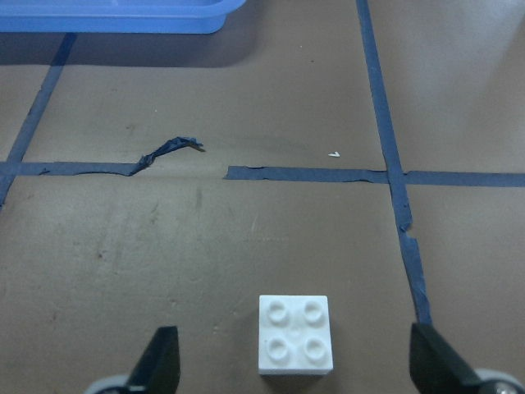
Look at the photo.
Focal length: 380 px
Prompt: I'm curious how wide the white block is. Reply in plain English.
Response: Just about 31 mm.

Prompt: Report the depth value at the white block. Reply in plain English.
Response: The white block sits about 170 mm away.

